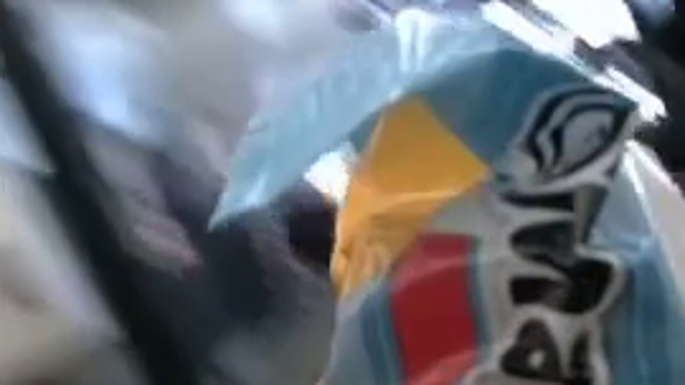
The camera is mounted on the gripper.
Operator: How far is the spot at (450, 186) from where the picture was taken? Tell me briefly.
Robot: Somewhere near 6.3 centimeters.
Operator: distance from camera to the spot at (465, 173)? Tell me briefly.
Robot: 6.3 centimeters from the camera.
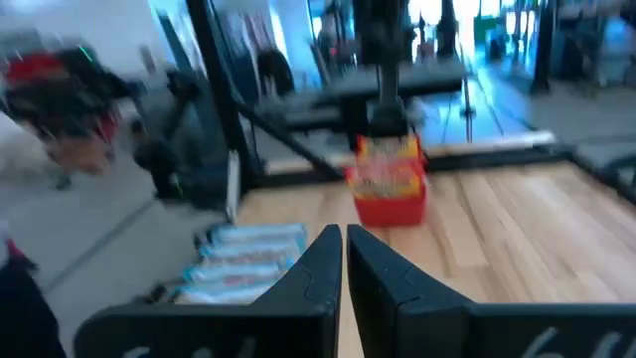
Operator: How far is the spot at (461, 163) from where the picture was taken? Tell me briefly.
Robot: Somewhere near 73.0 centimeters.
Operator: distance from camera to the spot at (449, 22)? Tell me briefly.
Robot: 131.0 centimeters from the camera.
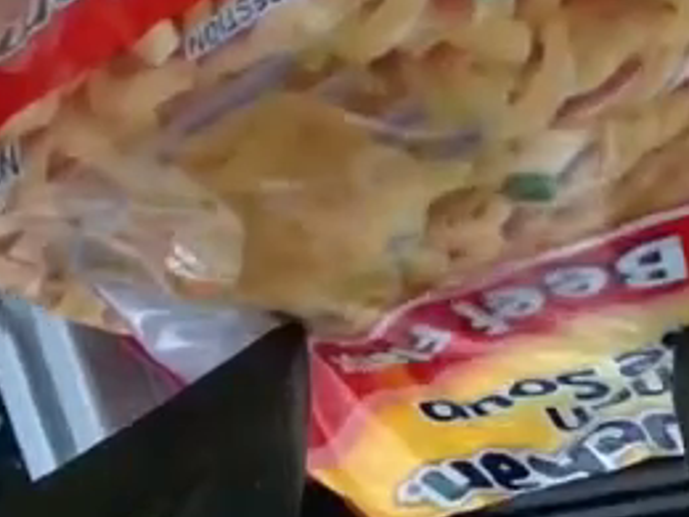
Operator: How far is the spot at (239, 49) from where the picture was taken? Tell me briefly.
Robot: Somewhere near 7.8 centimeters.
Operator: distance from camera to the spot at (526, 83)? Tell me briefly.
Robot: 8.1 centimeters from the camera.
